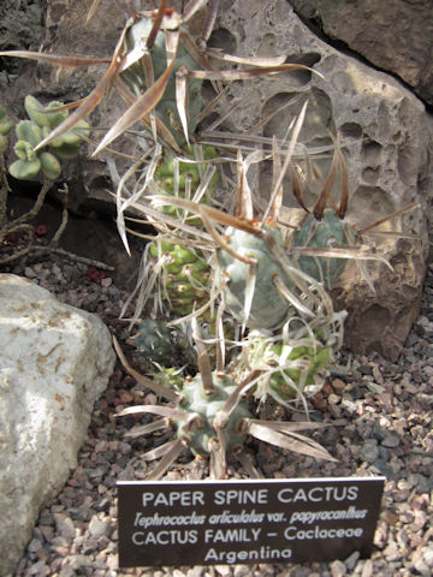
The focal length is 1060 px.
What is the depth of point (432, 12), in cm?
54.8
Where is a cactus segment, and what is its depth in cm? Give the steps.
Position in the image: (159, 69)
Endpoints: (134, 24), (193, 131)
Apparent size = √((193 - 134)² + (131 - 24)²) = 122 px
Physical size ≈ 5.1 cm
Depth = focal length · physical size / apparent size = 1060 · 5.1 / 122 = 44.3 cm
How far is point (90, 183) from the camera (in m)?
0.564
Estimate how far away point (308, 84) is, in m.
0.530
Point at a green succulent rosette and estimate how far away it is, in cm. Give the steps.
Position in the image: (40, 132)
Endpoints: (25, 179), (61, 102)
Apparent size = √((61 - 25)² + (179 - 102)²) = 85 px
Physical size ≈ 4.1 cm
Depth = focal length · physical size / apparent size = 1060 · 4.1 / 85 = 51.1 cm
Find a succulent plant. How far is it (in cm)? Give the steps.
Position in the image: (213, 422)
Endpoints: (119, 412), (333, 458)
Apparent size = √((333 - 119)² + (458 - 412)²) = 219 px
Physical size ≈ 8.8 cm
Depth = focal length · physical size / apparent size = 1060 · 8.8 / 219 = 42.6 cm
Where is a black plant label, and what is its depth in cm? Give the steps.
Position in the image: (247, 521)
Endpoints: (119, 525), (377, 516)
Apparent size = √((377 - 119)² + (525 - 516)²) = 258 px
Physical size ≈ 9.9 cm
Depth = focal length · physical size / apparent size = 1060 · 9.9 / 258 = 40.7 cm
